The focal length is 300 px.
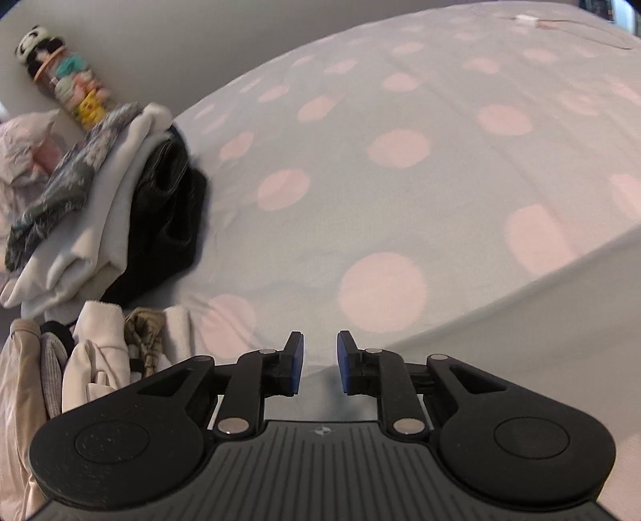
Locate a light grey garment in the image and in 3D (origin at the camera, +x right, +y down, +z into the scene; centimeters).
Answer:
(521,320), at (14.4, 3.8, 17.9)

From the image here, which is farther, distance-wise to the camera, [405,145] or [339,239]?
[405,145]

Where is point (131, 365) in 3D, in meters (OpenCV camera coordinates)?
(-0.147, 0.074, 0.188)

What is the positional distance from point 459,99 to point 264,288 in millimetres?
347

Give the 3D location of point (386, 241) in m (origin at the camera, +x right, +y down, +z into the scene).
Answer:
(0.056, -0.024, 0.256)

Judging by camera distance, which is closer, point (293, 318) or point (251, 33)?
point (293, 318)

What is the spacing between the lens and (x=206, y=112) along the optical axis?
66.2cm

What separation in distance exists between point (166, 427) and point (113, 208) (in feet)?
0.940

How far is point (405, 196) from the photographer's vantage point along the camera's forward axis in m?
0.273

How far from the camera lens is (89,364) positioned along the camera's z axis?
0.151 m

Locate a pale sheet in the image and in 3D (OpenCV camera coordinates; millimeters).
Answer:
[400, 180], at (79, -89, 285)

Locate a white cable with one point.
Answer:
[561, 26]

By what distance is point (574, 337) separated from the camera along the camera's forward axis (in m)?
0.154

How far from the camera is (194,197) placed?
1.218 ft

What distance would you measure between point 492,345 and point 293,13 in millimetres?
1646

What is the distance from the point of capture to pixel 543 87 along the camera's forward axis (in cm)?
28.4

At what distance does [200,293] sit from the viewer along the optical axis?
310 mm

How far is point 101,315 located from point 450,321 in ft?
0.862

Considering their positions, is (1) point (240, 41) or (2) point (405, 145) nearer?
(2) point (405, 145)

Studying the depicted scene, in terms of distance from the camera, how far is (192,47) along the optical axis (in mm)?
1144
